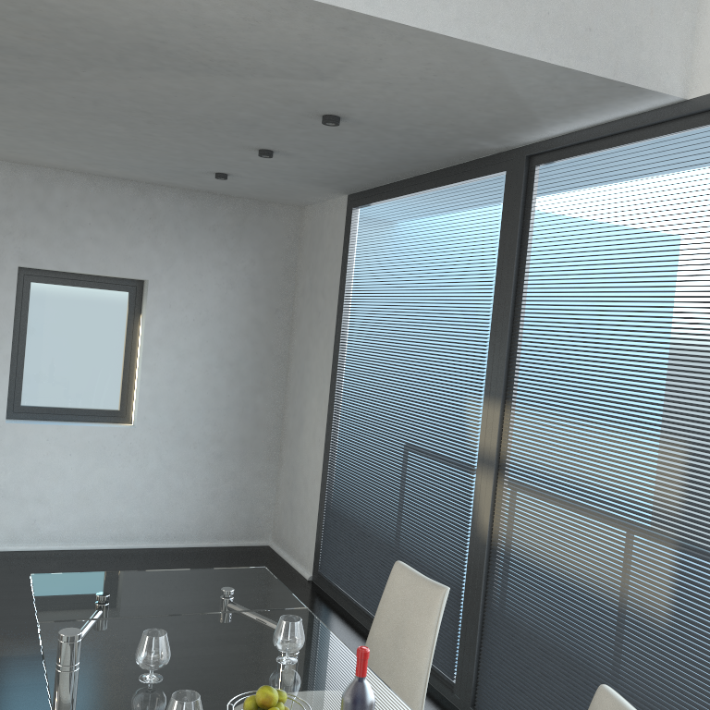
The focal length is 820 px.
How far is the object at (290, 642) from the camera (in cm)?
253.3
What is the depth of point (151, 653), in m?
2.270
